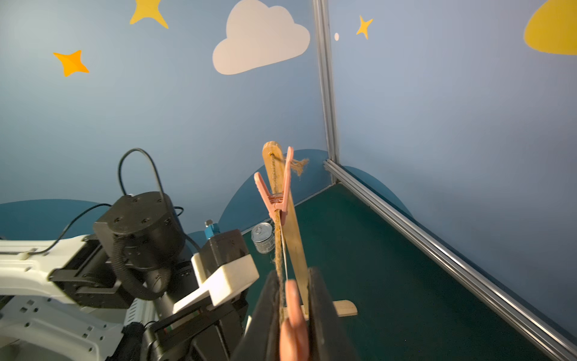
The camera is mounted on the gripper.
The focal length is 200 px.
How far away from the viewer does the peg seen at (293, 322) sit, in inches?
Maybe 2.8 in.
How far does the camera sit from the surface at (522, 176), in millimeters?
It's about 333 mm away.
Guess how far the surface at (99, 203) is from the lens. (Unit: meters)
0.573 m or so.
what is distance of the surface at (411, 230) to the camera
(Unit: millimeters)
About 558 mm.
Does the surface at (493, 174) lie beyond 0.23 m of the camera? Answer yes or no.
yes
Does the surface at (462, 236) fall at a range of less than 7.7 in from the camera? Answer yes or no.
no
